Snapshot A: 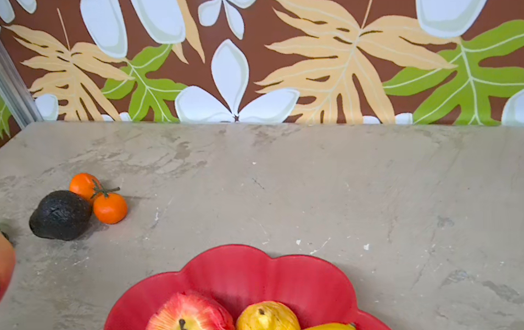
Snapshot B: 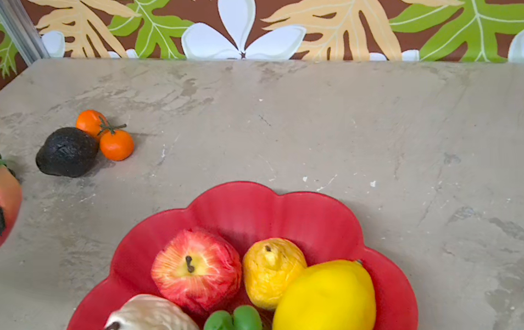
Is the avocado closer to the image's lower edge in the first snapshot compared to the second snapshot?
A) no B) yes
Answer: B) yes
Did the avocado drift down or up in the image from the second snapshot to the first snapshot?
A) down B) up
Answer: A) down
